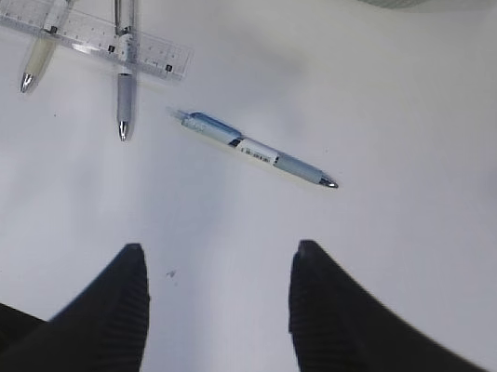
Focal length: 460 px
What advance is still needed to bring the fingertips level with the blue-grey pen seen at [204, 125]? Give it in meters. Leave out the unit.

0.253

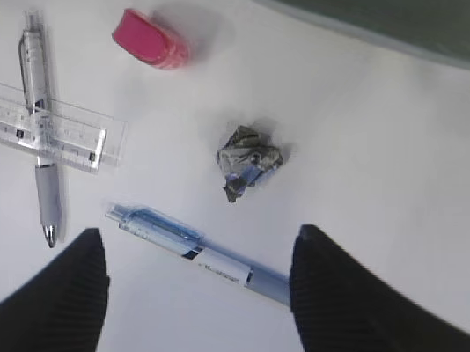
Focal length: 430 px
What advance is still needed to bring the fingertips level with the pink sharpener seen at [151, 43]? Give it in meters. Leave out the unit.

0.118

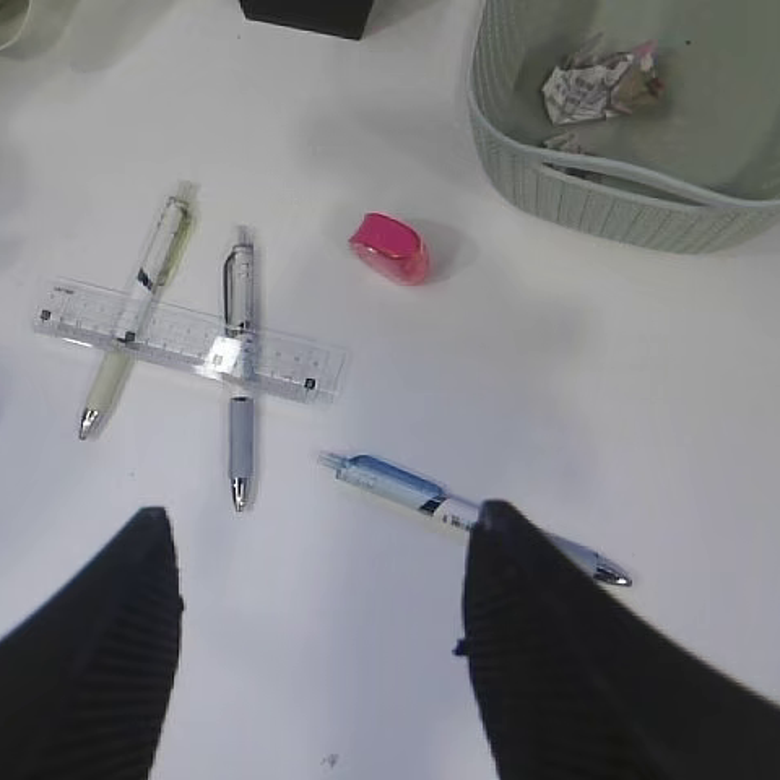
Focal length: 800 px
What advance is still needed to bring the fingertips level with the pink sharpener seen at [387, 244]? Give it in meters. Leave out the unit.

0.266

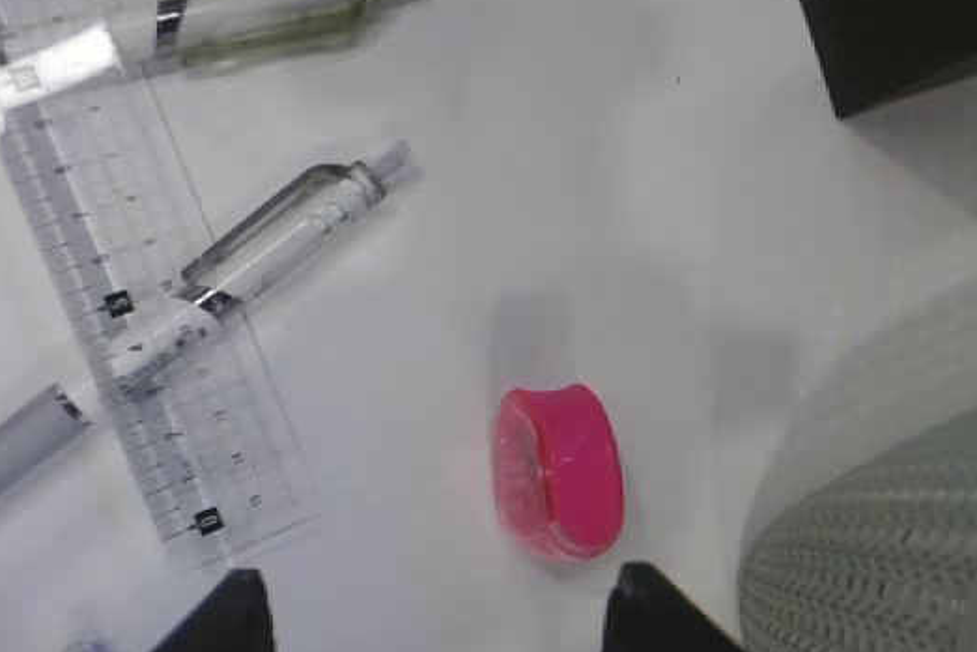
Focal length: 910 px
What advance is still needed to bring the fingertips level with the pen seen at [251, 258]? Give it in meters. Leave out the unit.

0.101

